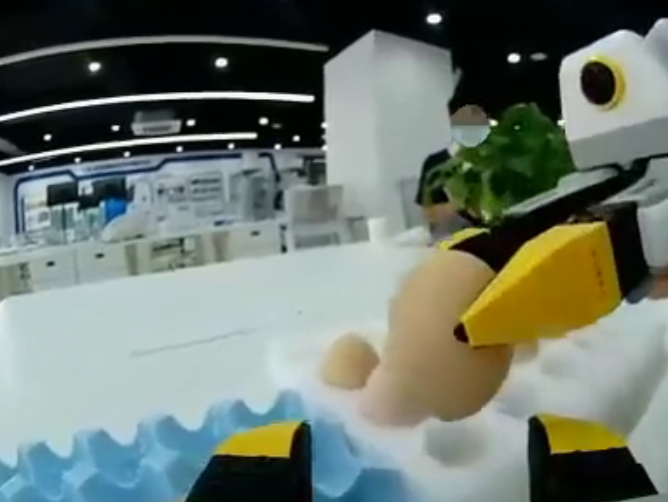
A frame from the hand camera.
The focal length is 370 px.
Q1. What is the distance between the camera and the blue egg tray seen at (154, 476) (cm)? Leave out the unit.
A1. 13.7

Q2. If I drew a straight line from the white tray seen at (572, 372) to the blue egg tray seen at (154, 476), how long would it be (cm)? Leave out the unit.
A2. 25.7

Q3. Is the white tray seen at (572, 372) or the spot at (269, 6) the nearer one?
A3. white tray seen at (572, 372)

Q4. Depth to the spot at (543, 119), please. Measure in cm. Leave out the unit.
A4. 63.1

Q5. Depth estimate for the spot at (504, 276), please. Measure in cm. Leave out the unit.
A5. 9.0

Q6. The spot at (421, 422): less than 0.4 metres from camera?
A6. Yes

